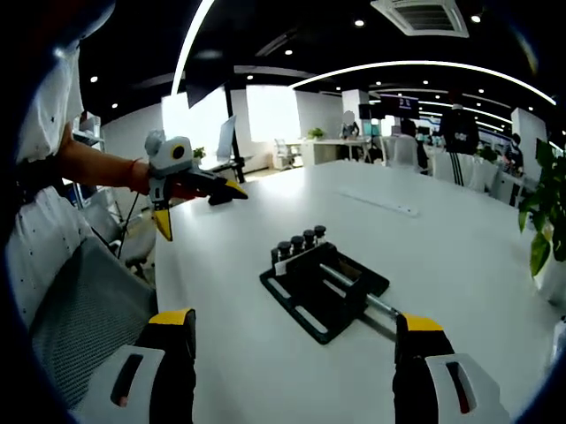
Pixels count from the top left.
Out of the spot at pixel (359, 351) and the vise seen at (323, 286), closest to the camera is the spot at pixel (359, 351).
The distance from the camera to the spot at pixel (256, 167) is 4.9 m.
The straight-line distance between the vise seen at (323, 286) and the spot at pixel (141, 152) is 4.6 m.
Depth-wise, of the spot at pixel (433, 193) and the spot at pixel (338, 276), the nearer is the spot at pixel (338, 276).
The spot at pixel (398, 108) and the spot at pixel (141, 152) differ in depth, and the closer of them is the spot at pixel (398, 108).
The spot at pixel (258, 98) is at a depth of 4.2 m.
